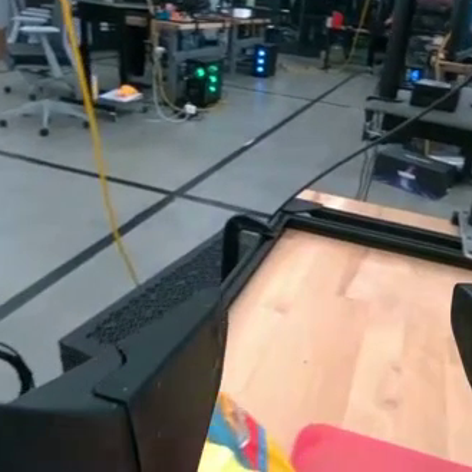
Are my fingertips within 9 cm of the bag near 240,436? -> no
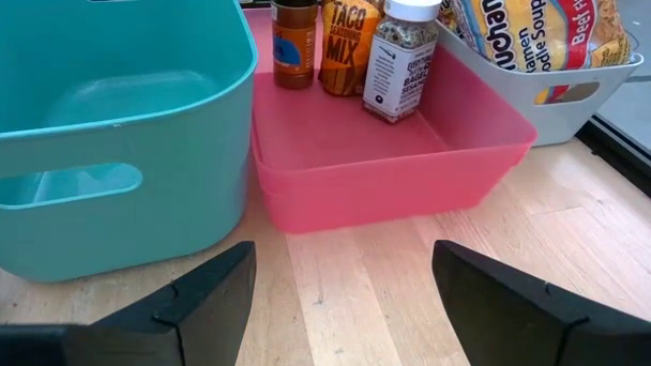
Are my fingertips within 20 cm of the grey basket near 565,91? -> no
